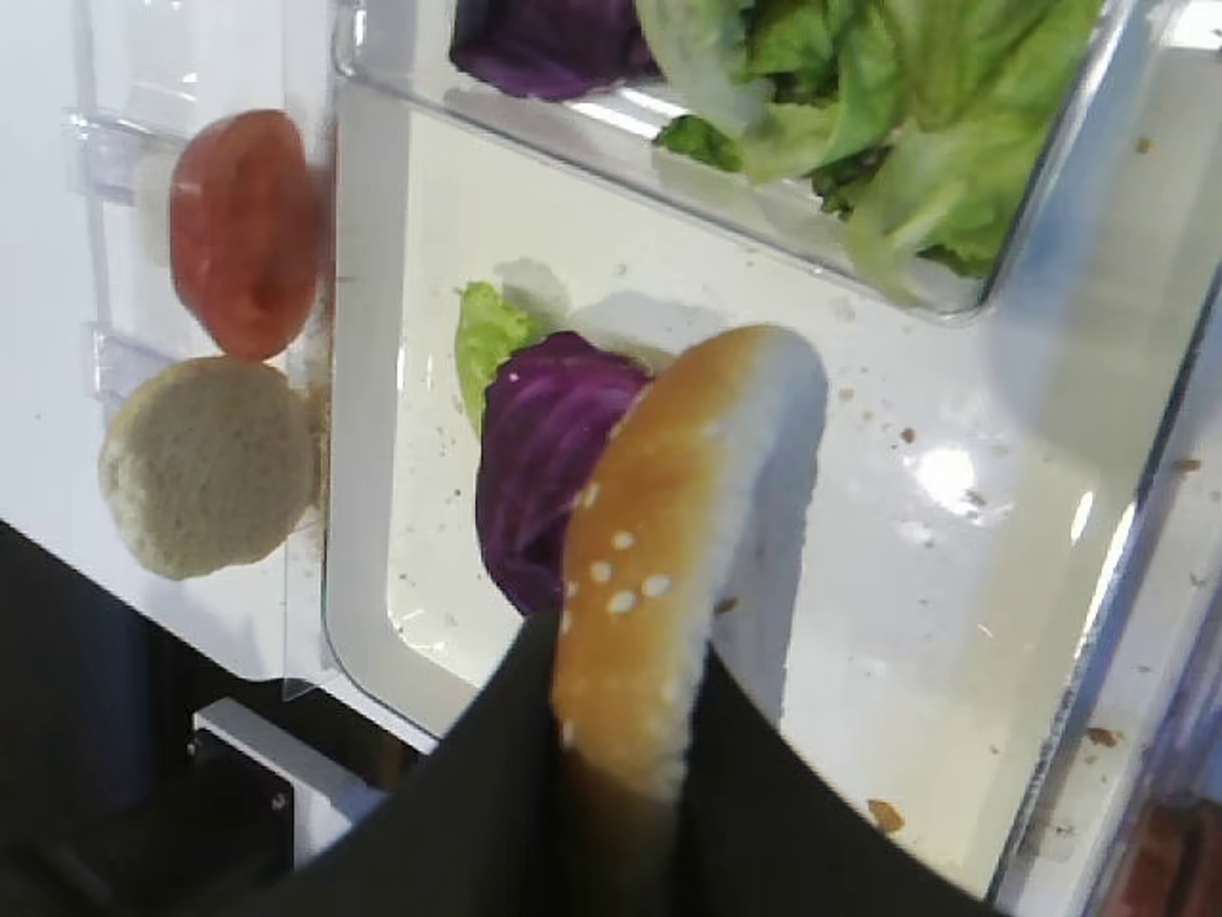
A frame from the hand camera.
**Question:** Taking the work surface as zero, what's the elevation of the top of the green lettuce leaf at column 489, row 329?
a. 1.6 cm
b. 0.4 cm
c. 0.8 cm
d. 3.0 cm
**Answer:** d

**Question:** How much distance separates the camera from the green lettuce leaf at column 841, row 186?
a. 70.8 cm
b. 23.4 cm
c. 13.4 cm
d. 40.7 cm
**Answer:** b

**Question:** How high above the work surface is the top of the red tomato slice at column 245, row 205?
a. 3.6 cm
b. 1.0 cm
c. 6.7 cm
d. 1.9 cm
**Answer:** c

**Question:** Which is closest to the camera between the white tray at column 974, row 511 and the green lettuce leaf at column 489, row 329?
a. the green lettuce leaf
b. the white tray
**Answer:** b

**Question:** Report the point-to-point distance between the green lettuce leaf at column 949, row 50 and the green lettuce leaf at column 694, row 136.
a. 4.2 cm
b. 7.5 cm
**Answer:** b

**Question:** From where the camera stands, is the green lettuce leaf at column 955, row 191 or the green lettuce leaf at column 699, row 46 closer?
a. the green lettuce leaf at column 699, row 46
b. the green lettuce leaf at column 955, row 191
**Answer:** b

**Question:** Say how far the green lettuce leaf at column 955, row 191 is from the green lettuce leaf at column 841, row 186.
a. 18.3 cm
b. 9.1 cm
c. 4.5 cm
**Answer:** c

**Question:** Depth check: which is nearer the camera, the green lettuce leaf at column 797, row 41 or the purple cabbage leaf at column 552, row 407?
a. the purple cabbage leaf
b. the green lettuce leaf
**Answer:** b

